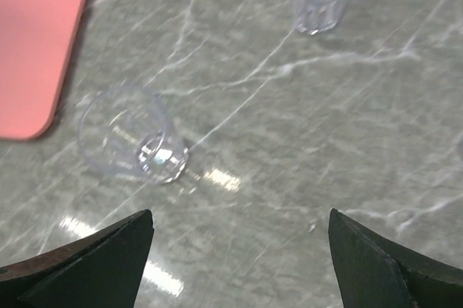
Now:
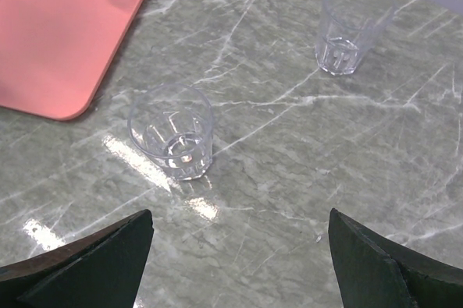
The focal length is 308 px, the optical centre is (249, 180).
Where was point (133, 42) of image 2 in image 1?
[87, 38]
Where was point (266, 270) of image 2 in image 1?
[259, 269]
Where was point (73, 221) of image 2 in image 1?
[59, 242]
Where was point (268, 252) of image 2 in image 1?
[258, 249]
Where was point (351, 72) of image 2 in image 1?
[332, 25]
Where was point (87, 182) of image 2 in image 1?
[66, 200]
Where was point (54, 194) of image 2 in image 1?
[36, 218]
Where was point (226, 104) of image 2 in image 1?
[194, 90]
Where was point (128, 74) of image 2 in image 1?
[88, 76]
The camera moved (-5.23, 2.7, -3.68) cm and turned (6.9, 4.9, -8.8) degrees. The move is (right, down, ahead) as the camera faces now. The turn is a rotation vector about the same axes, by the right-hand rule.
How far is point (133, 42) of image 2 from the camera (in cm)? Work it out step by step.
In image 1: (87, 38)
Lens distortion: small
Without the rotation = (87, 38) rotated by (-6.9, -4.9, 8.8) degrees = (83, 51)
Parallax in x = 83 − 133 = -50 px
Pixels from centre = 83 − 249 = -166 px
Depth = (focal length × move right − pixels from centre × move ahead) ÷ parallax = (308 × (-5.23) − (-166) × (-3.68)) ÷ (-50) = (-1610.84 − 610.88) ÷ (-50) = -2221.72 ÷ (-50) = 44.4 cm
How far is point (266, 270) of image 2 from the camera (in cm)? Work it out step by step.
In image 1: (259, 269)
Lens distortion: small
Without the rotation = (259, 269) rotated by (-6.9, -4.9, 8.8) degrees = (215, 309)
Parallax in x = 215 − 266 = -51 px
Pixels from centre = 215 − 249 = -34 px
Depth = (focal length × move right − pixels from centre × move ahead) ÷ parallax = (308 × (-5.23) − (-34) × (-3.68)) ÷ (-51) = (-1610.84 − 125.12) ÷ (-51) = -1735.96 ÷ (-51) = 34.0 cm
